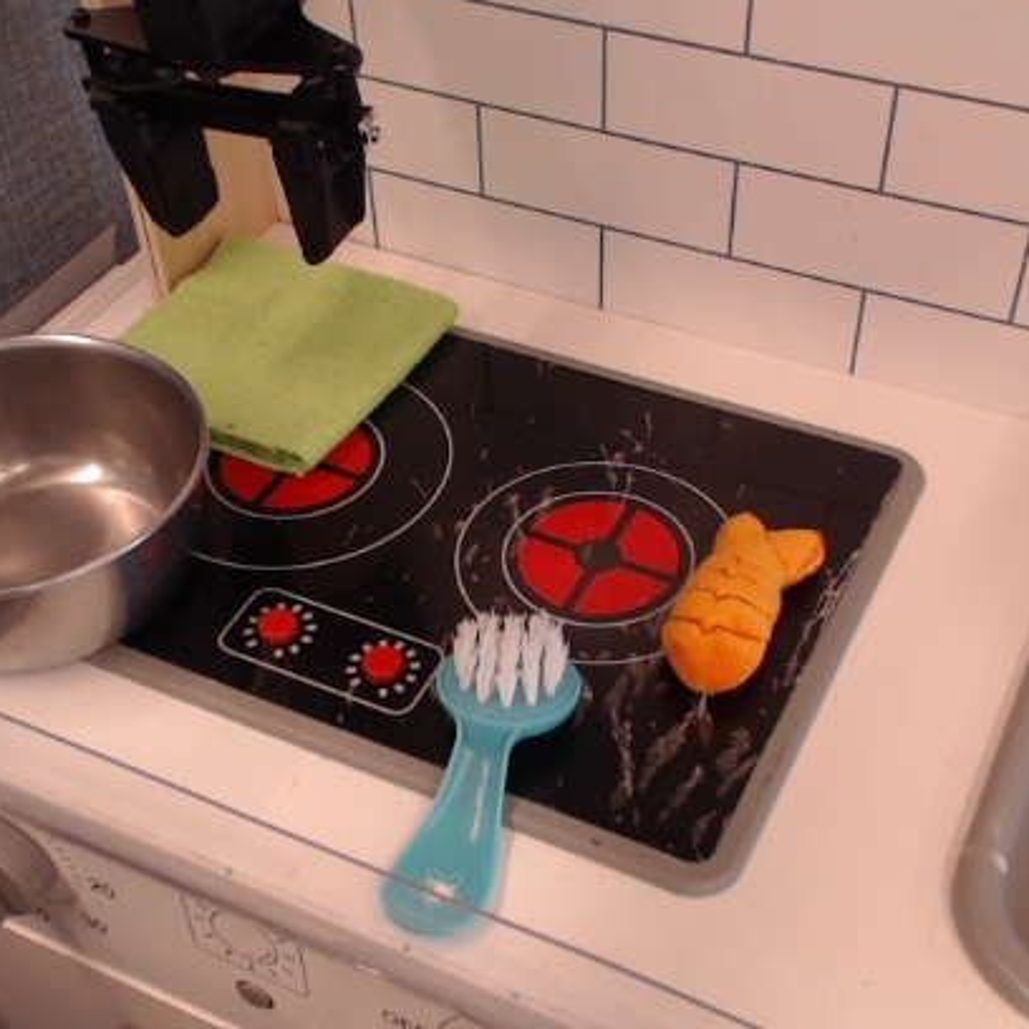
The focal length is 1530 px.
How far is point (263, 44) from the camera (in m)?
0.444
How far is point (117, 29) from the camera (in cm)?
46.2
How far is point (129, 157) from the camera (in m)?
0.481
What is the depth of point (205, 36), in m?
0.434
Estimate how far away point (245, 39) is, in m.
0.446
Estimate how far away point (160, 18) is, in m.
0.437
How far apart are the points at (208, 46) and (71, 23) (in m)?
0.060
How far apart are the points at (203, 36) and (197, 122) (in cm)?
3.9
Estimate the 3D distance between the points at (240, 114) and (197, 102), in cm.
1.5
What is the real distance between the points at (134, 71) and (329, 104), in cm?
7.2
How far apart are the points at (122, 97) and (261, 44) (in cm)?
5.4
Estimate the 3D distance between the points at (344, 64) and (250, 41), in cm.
3.5
